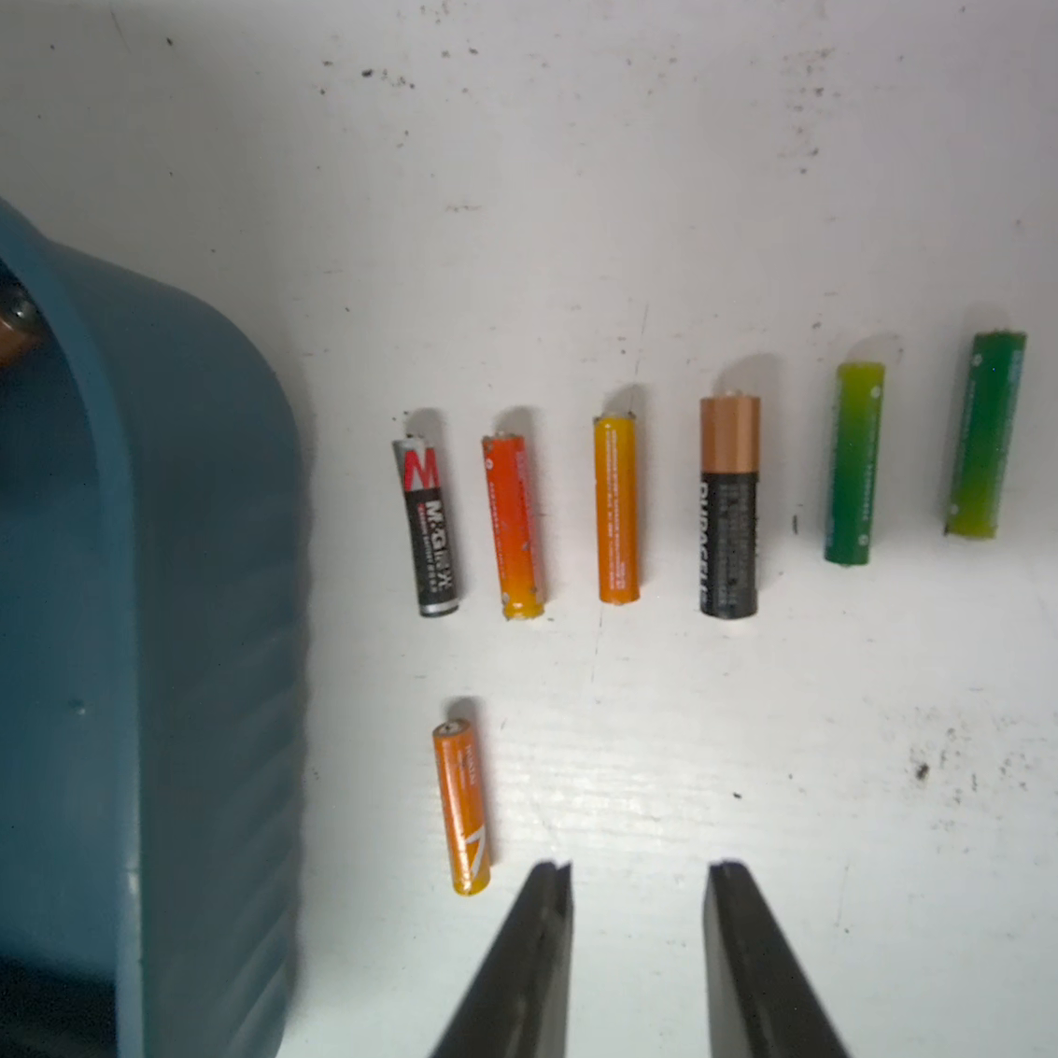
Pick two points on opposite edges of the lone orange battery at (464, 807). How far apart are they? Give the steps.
True size: about 4.5 cm
Endpoints: (453, 717), (475, 894)
Size in pixels = sqrt((475 - 453)^2 + (894 - 717)^2) = 178 px
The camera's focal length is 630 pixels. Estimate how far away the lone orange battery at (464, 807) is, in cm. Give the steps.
Distance = focal length * true size / size in pixels = 630 * 4.5 / 178 = 15.9 cm
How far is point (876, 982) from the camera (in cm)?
16.9
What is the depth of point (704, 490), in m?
0.14
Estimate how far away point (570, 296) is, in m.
0.15
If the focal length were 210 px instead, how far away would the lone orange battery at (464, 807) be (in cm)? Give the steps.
Distance = focal length * true size / size in pixels = 210 * 4.5 / 178 = 5.3 cm
